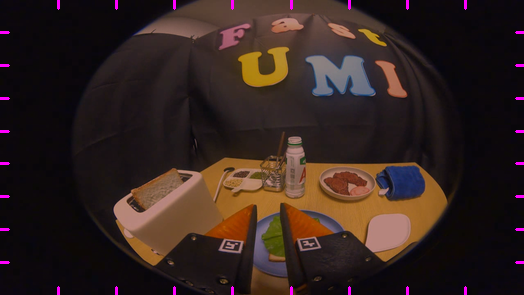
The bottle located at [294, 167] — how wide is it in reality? 2.1 in.
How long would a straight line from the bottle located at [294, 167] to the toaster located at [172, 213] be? 11.9 in.
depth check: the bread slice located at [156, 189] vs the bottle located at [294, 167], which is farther The bottle.
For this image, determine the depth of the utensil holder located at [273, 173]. 17.1 in.
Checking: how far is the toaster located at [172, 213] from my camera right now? 5.5 in.
